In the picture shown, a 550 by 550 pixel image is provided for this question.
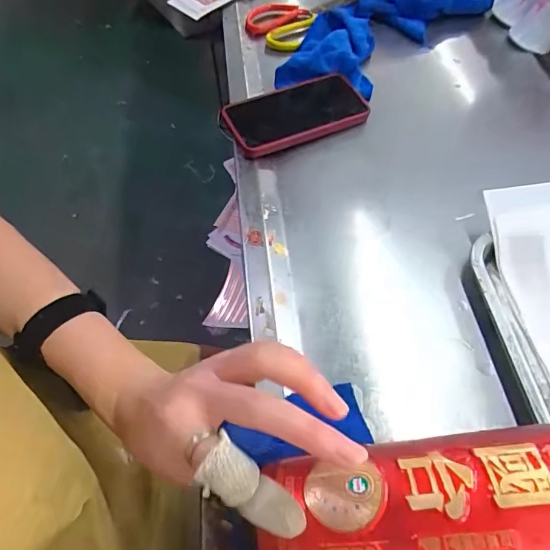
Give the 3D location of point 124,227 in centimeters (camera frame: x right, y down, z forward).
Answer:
(-68.4, -21.0, 187.9)

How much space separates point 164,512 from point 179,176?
1.422 meters

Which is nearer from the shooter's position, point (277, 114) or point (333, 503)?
point (333, 503)

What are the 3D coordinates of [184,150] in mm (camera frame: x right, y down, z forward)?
(-346, -460, 1598)

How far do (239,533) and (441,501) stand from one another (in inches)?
5.72

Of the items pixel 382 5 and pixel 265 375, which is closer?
pixel 265 375

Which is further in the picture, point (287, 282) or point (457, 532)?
point (287, 282)

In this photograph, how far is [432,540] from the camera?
0.608ft

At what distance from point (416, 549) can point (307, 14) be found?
707 mm

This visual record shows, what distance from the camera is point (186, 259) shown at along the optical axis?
5.573ft

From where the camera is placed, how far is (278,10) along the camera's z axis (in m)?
0.690

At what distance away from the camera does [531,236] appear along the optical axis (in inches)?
16.29

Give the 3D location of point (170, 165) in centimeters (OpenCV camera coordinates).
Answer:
(-40.5, -41.4, 162.2)

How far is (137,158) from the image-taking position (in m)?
1.881

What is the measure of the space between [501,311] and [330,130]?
27.9 cm

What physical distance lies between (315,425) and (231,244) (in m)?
0.599

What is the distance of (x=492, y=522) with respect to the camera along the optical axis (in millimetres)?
184

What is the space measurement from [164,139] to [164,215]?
31.1cm

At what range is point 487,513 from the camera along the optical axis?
187 millimetres

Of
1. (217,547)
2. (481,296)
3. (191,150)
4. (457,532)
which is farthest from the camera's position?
(191,150)

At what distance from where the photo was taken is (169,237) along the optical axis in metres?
1.717

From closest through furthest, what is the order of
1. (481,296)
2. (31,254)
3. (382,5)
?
(31,254) → (481,296) → (382,5)

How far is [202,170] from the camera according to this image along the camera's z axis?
1502mm
